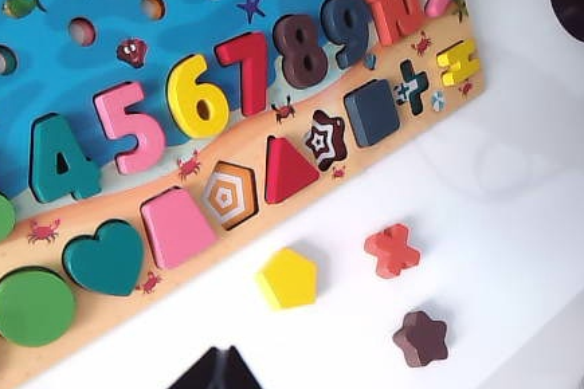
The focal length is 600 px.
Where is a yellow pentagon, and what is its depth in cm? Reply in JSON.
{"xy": [286, 279], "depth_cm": 33.2}
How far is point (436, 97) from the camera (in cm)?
41.2
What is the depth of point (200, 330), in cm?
31.6
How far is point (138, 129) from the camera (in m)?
0.282
